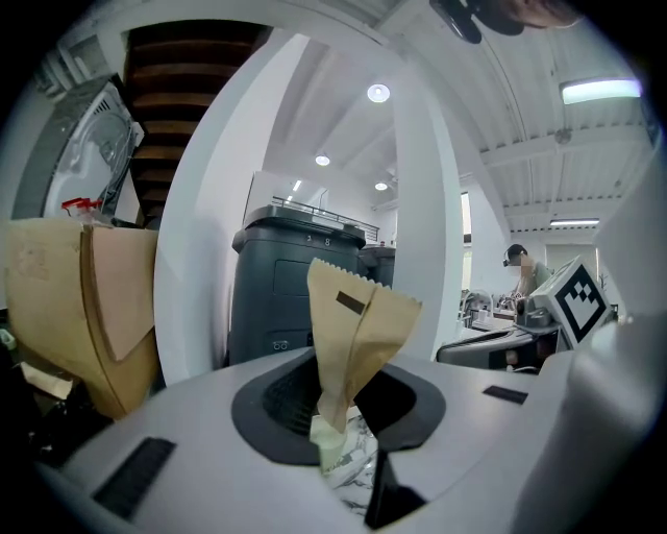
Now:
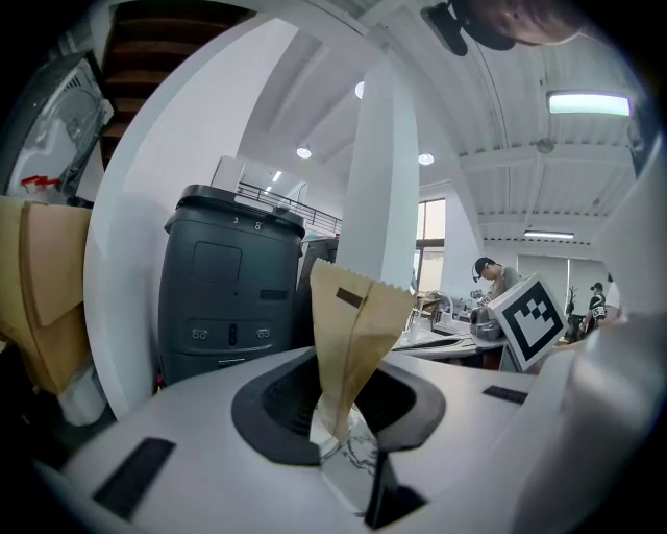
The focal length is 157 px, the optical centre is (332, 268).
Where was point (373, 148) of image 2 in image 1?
[419, 164]
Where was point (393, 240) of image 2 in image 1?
[449, 249]
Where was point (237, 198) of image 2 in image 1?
[312, 218]
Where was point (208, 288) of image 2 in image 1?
[289, 301]
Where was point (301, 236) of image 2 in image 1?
[359, 247]
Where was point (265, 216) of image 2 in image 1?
[332, 232]
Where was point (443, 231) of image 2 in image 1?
[469, 226]
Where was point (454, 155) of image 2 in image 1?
[477, 152]
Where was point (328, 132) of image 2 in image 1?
[345, 138]
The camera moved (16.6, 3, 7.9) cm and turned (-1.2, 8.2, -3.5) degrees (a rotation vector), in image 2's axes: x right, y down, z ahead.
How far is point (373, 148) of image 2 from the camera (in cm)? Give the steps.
In image 1: (419, 164)
Lens distortion: too large to triangulate
Depth by eye ≈ 54.5 cm
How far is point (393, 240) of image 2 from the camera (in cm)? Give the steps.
In image 1: (449, 249)
Lens distortion: too large to triangulate
Depth by eye ≈ 47.3 cm
